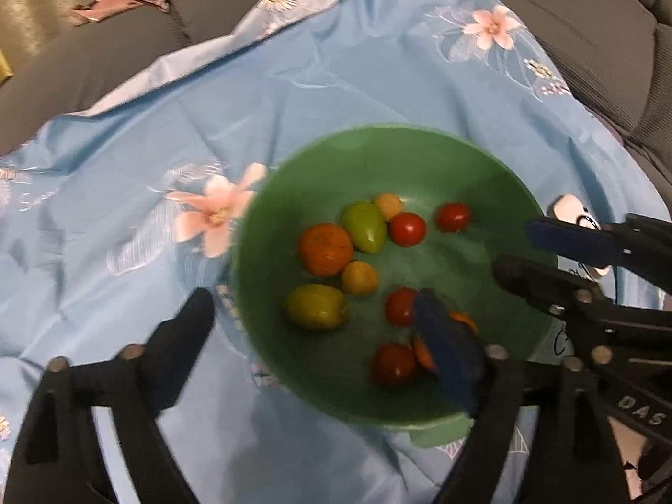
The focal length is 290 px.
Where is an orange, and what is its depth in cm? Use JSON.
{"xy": [325, 249], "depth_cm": 21.4}
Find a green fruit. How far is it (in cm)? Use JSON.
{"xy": [365, 227], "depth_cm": 22.6}
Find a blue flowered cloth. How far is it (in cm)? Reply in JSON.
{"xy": [126, 189], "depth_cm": 31.4}
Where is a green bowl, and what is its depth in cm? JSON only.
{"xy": [365, 131], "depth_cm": 21.9}
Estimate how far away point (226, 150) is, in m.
0.319
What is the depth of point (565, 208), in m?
0.229
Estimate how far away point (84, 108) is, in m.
0.341
